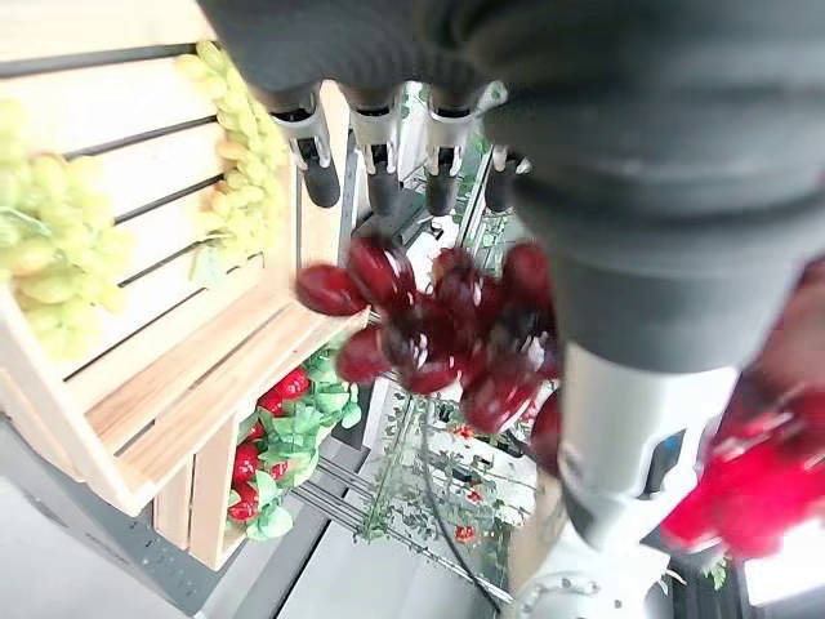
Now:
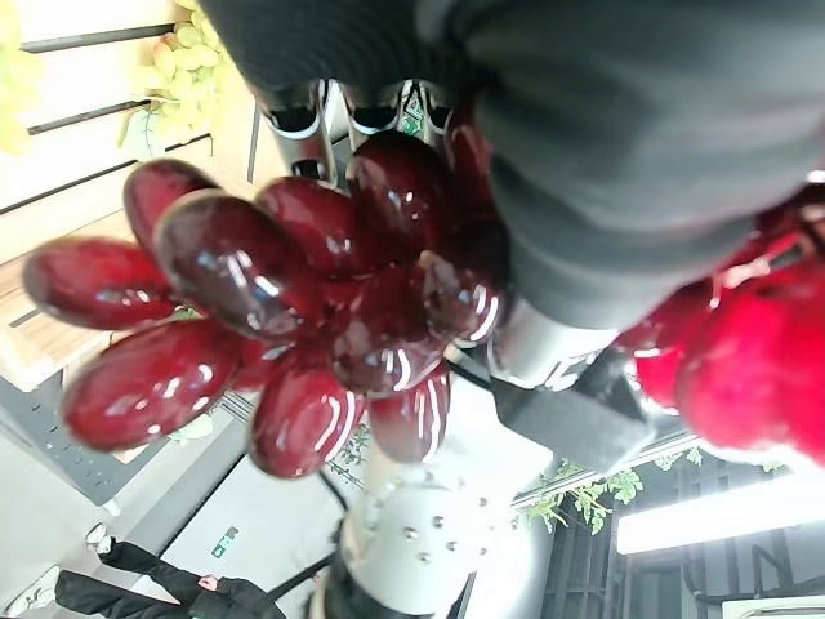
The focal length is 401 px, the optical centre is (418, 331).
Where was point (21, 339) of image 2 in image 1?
[125, 467]
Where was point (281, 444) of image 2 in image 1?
moved
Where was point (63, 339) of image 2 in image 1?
[161, 460]
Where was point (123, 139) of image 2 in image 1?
[192, 274]
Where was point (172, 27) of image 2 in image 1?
[222, 176]
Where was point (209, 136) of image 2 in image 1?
[261, 253]
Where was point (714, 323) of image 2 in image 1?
moved
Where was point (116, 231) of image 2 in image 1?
[193, 352]
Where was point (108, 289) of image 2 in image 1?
moved
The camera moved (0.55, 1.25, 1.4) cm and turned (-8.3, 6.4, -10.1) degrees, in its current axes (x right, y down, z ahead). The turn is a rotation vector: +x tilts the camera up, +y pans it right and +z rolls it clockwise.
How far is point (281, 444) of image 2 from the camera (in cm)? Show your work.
Same point in image 1: it moved, so can't triangulate
Estimated depth ~ 9.7 cm
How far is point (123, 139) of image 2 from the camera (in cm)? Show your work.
Same point in image 1: (192, 274)
Lens distortion: small
Without the rotation = (192, 274) rotated by (8.3, -6.4, 10.1) degrees = (139, 158)
Disparity in y = 158 - 139 = 19 px
Pixels from centre = 158 - 331 = -173 px
Depth = (focal length * move down - pixels from centre * move ahead) / disparity = (401 * 1.25 - (-173) * 1.4) / 19 = (501.25 - (-242.2)) / 19 = 743.45 / 19 = 39.1 cm
